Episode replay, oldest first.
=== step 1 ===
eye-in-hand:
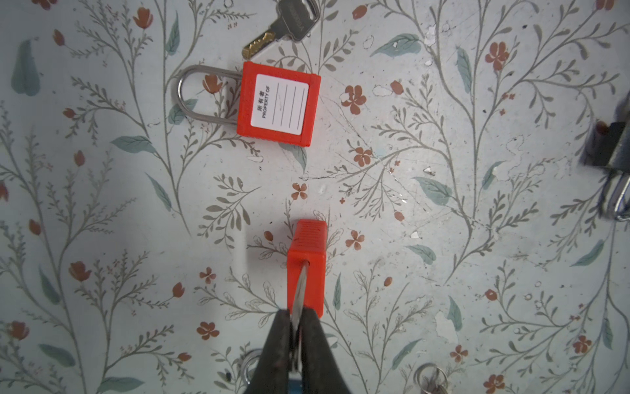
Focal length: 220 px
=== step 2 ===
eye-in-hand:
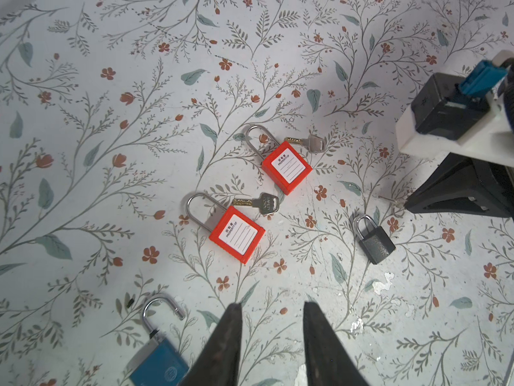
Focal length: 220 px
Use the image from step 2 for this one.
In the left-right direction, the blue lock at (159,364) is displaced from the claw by 99mm to the left.
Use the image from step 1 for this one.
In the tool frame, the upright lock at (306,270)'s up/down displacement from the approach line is 7mm up.
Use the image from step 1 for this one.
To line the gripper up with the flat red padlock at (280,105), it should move 8mm to the left and 73mm up.
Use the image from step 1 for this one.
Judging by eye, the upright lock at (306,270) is 110mm from the camera.
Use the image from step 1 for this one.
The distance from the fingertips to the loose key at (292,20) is 159mm.
